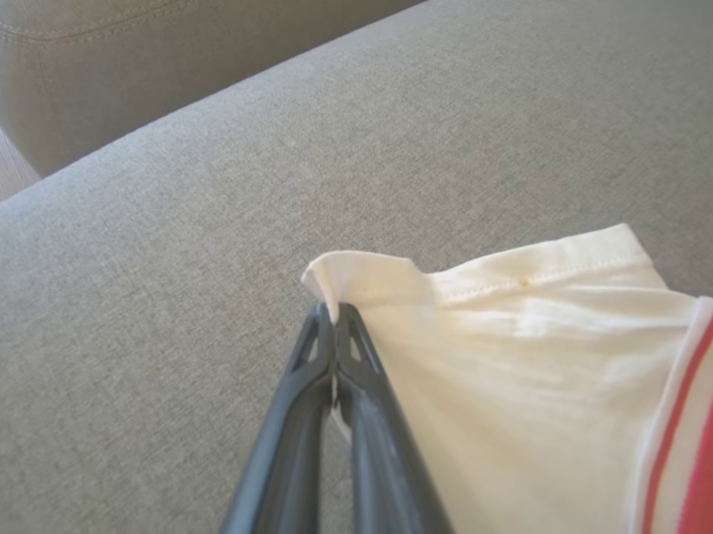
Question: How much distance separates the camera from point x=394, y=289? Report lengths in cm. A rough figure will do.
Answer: About 13 centimetres.

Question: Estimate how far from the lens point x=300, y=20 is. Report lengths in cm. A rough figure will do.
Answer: Approximately 33 centimetres.

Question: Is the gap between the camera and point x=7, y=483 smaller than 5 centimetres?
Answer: no

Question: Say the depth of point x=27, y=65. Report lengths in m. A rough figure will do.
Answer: Point x=27, y=65 sits about 0.24 metres away.

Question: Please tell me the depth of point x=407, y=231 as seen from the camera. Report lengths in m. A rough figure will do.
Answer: Close to 0.14 metres.

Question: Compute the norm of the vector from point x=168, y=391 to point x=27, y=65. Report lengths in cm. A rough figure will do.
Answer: Looks like 29 centimetres.

